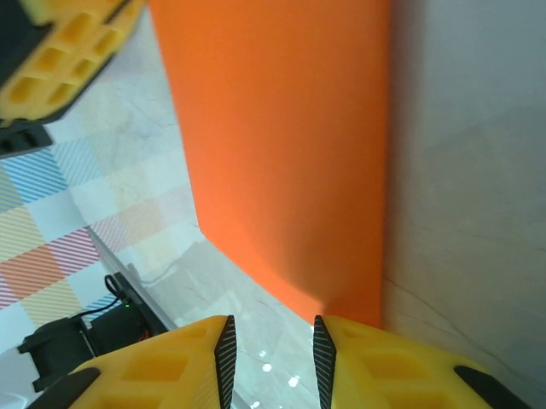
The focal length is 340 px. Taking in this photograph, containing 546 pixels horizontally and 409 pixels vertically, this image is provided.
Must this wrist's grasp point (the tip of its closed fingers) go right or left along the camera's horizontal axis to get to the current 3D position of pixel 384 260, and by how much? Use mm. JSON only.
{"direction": "right", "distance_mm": 26}

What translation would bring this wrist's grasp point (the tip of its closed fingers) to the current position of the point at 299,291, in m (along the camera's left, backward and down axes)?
(-0.009, -0.020, -0.006)

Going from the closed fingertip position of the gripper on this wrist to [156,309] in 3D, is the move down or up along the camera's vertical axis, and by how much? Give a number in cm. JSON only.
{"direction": "down", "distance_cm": 8.6}

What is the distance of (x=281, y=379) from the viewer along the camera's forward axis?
165 mm

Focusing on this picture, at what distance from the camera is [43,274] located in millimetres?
669

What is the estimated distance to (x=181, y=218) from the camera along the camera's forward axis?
0.179 m

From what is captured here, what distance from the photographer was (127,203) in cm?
27.1

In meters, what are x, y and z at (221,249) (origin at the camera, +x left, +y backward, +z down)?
(0.021, -0.149, 0.019)

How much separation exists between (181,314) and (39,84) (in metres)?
0.237

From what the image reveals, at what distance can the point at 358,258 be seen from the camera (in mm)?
84

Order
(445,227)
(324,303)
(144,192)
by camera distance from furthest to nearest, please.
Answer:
(144,192) → (324,303) → (445,227)

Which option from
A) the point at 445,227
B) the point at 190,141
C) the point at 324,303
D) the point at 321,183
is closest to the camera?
the point at 445,227

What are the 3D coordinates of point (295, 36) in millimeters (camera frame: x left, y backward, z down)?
(-6, -69, -35)

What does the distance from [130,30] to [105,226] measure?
1.212 feet

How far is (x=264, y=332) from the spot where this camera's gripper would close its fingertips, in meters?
0.069

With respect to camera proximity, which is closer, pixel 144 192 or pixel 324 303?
pixel 324 303

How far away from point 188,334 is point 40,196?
0.700m

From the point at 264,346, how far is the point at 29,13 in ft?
0.503

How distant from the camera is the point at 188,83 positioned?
0.112 m

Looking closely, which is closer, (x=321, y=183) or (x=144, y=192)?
(x=321, y=183)

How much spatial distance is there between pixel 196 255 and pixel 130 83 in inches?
3.67

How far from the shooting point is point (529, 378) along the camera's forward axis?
0.062 metres

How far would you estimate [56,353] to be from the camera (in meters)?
0.395

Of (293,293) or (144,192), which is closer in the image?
(293,293)

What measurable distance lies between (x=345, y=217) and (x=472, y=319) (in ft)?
0.109

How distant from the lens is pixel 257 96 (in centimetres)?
8.6

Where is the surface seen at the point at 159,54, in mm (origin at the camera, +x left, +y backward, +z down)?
(40, -120, -55)
